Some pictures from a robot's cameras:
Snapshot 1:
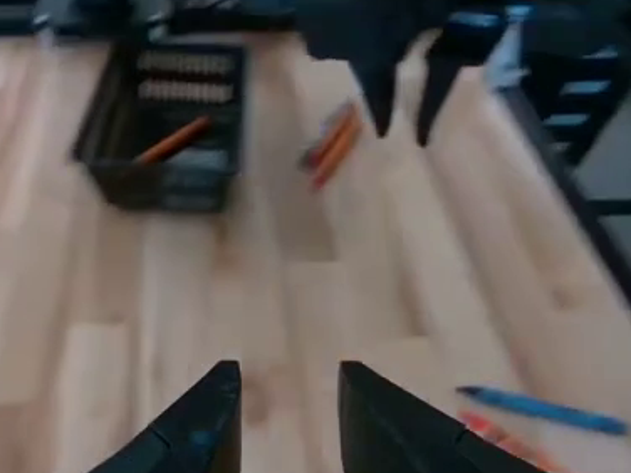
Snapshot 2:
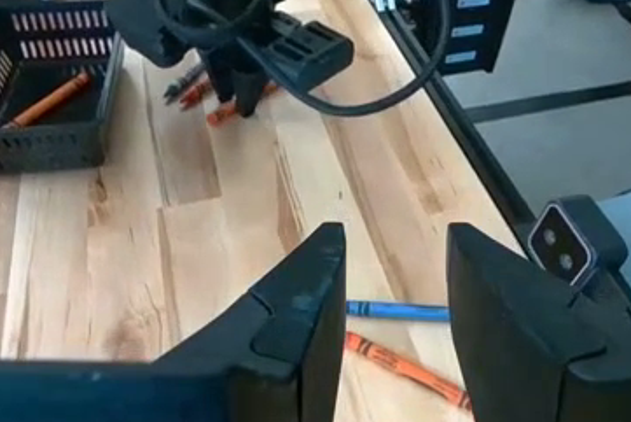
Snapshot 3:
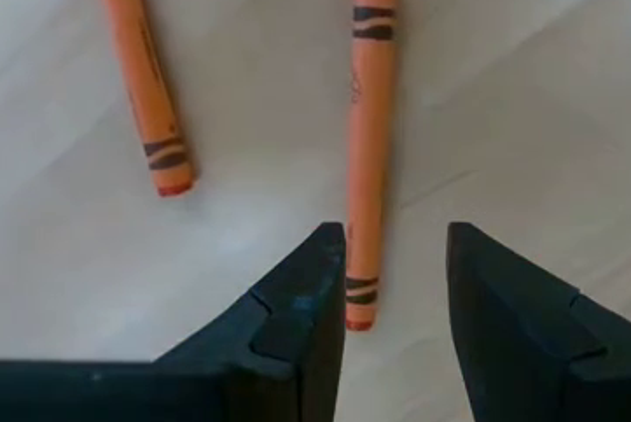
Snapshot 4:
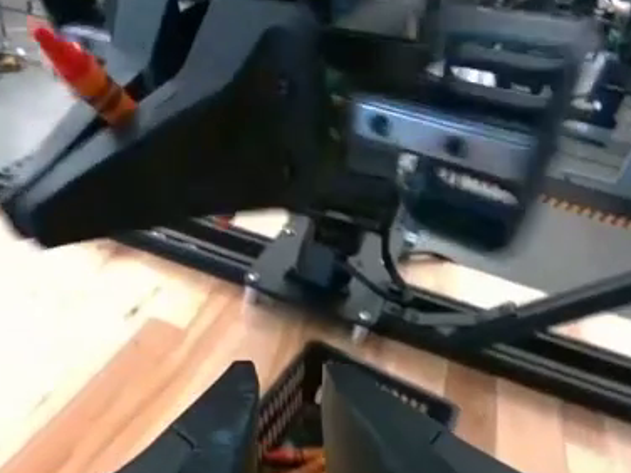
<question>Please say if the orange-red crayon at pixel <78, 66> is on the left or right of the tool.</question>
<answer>left</answer>
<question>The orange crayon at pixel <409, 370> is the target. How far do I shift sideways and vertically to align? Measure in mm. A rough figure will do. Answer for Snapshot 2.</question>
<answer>right 22 mm, down 161 mm</answer>
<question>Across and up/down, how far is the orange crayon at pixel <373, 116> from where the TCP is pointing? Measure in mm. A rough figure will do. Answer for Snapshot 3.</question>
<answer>left 5 mm, up 21 mm</answer>
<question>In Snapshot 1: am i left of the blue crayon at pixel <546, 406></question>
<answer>yes</answer>
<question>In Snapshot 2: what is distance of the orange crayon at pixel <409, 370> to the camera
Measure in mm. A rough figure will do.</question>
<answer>about 308 mm</answer>
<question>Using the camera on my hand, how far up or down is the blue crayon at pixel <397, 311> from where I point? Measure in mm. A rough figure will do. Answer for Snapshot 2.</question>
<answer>down 144 mm</answer>
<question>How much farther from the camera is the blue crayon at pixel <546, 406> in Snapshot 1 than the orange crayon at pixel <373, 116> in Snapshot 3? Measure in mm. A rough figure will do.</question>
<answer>182 mm</answer>
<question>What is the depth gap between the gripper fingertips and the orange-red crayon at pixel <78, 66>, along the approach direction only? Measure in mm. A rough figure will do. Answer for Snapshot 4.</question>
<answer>about 32 mm</answer>
